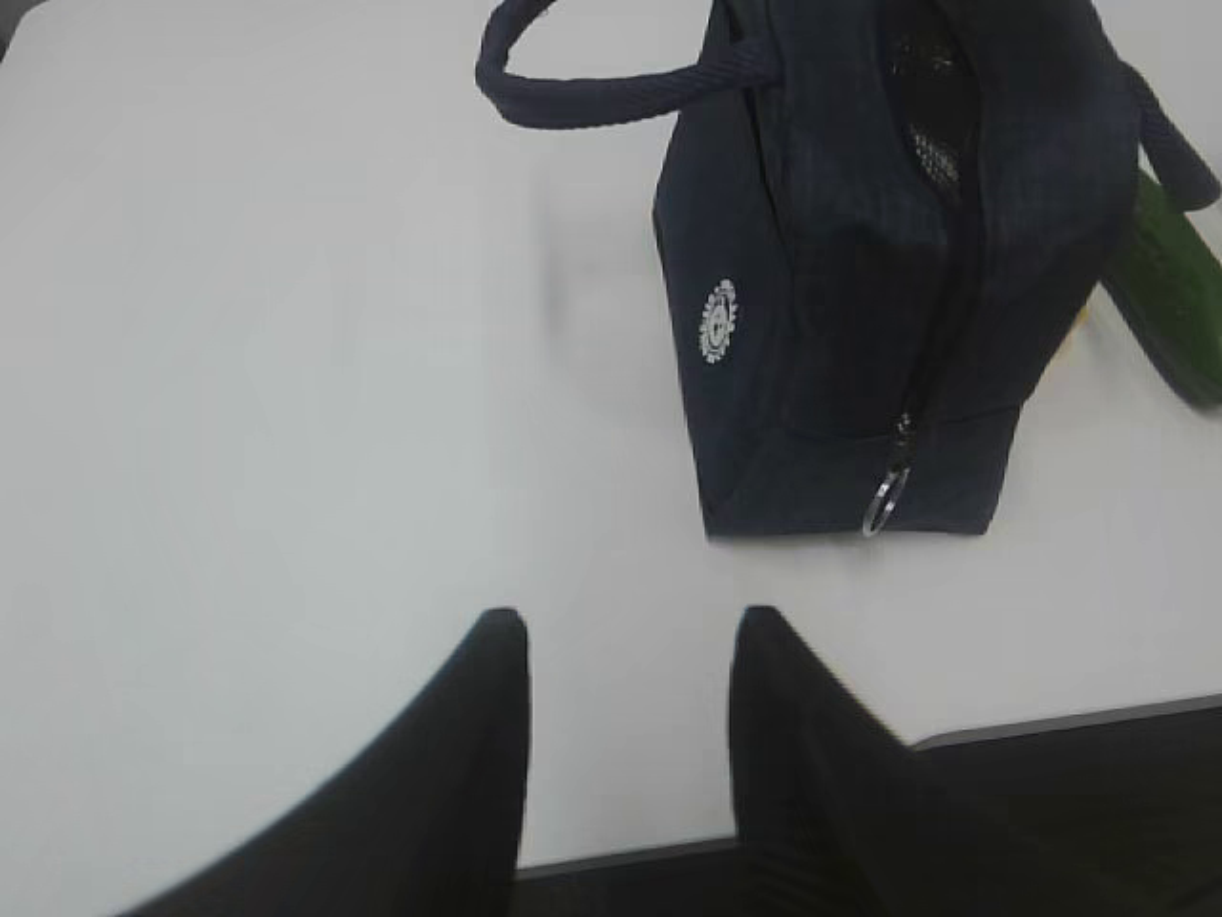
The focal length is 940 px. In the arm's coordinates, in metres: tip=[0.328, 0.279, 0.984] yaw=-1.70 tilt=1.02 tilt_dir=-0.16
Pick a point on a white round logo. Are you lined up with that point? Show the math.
White round logo: pixel (718, 319)
Where the gripper would land if lowered vertically: below the image
Error right in the image: about 0.049 m
Error up in the image: about 0.225 m
Image right, in the arm's axes = (cos(yaw), sin(yaw)) = (cos(-1.70), sin(-1.70)) = (-0.129, -0.992)
Image up, in the arm's axes = (-sin(yaw), cos(yaw)) = (0.992, -0.129)
Move = error right * image right + error up * image up = 0.049 * (-0.129, -0.992) + 0.225 * (0.992, -0.129) = (0.217, -0.078) m
Target = tip + move = (0.328, 0.279) + (0.217, -0.078) = (0.545, 0.201) m
Distance to move = sqrt(0.217^2 + (-0.078)^2) = 0.231 m
Lined up (within 0.02 m)? 0.231 >= 0.02, so no
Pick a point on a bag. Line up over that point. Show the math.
Bag: pixel (892, 211)
Where the gripper would land if lowered vertically: below the image
Error right in the image: about 0.084 m
Error up in the image: about 0.176 m
Image right, in the arm's axes = (cos(yaw), sin(yaw)) = (cos(-1.70), sin(-1.70)) = (-0.129, -0.992)
Image up, in the arm's axes = (-sin(yaw), cos(yaw)) = (0.992, -0.129)
Move = error right * image right + error up * image up = 0.084 * (-0.129, -0.992) + 0.176 * (0.992, -0.129) = (0.164, -0.106) m
Target = tip + move = (0.328, 0.279) + (0.164, -0.106) = (0.492, 0.173) m
Distance to move = sqrt(0.164^2 + (-0.106)^2) = 0.195 m
Lined up already (within 0.02 m)? 0.195 >= 0.02, so no
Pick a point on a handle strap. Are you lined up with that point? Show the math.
Handle strap: pixel (531, 104)
Where the gripper would land if lowered vertically: below the image
Error right in the image: about -0.029 m
Error up in the image: about 0.243 m
Image right, in the arm's axes = (cos(yaw), sin(yaw)) = (cos(-1.70), sin(-1.70)) = (-0.129, -0.992)
Image up, in the arm's axes = (-sin(yaw), cos(yaw)) = (0.992, -0.129)
Move = error right * image right + error up * image up = -0.029 * (-0.129, -0.992) + 0.243 * (0.992, -0.129) = (0.245, -0.003) m
Target = tip + move = (0.328, 0.279) + (0.245, -0.003) = (0.573, 0.276) m
Distance to move = sqrt(0.245^2 + (-0.003)^2) = 0.245 m
Lined up (within 0.02 m)? 0.245 >= 0.02, so no
